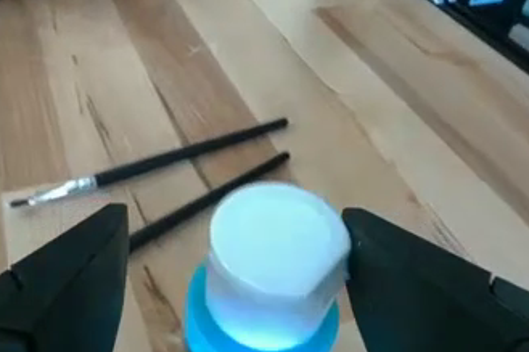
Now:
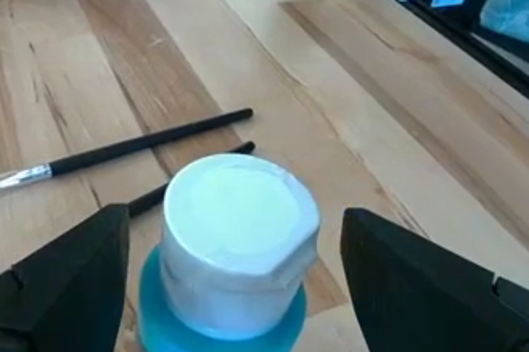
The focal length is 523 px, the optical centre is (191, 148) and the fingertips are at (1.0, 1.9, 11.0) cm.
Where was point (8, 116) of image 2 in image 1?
[55, 128]
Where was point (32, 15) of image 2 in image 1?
[75, 27]
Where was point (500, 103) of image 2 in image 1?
out of view
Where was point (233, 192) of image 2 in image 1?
[273, 220]
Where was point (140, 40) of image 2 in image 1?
[178, 51]
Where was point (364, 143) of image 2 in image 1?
[397, 151]
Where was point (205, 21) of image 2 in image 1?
[240, 30]
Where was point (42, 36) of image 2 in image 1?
[84, 48]
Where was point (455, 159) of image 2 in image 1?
[489, 166]
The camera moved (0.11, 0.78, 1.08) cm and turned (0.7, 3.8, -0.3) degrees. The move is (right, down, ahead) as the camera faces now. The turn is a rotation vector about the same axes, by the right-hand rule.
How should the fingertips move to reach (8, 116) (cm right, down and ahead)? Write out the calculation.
Match in image 1: (55, 128)
Lens distortion: small
Without the rotation = (55, 128) rotated by (-0.7, -3.8, 0.3) degrees = (17, 133)
Disparity in y = 133 - 116 = 17 px
Pixels from centre = 133 - 148 = -15 px
Depth = (focal length * move down - pixels from centre * move ahead) / disparity = (523 * 0.78 - (-15) * 1.08) / 17 = (407.94 - (-16.2)) / 17 = 424.14 / 17 = 24.9 cm
Right of the camera = (x - centre x) * depth / focal length = (8 - 191) * 24.9 / 523 = -8.7 cm
Down from the camera = (y - centre y) * depth / focal length = (116 - 148) * 24.9 / 523 = -1.5 cm
From the fingertips = (right, down, depth) - fingertips = (-8.7, -1.5, 24.9) - (1.0, 1.9, 11.0) = (-9.7, -3.4, 13.9) cm
Would closing now pinch that exact spot? no
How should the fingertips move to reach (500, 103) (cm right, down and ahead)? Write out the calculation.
Match in image 1: out of view, so can't triangulate
Depth ≈ 29.7 cm
Right of the camera ≈ 17.8 cm
Down from the camera ≈ -2.6 cm
From the fingertips = (right, down, depth) - fingertips = (17.8, -2.6, 29.7) - (1.0, 1.9, 11.0) = (16.8, -4.5, 18.7) cm
Would closing now pinch that exact spot? no
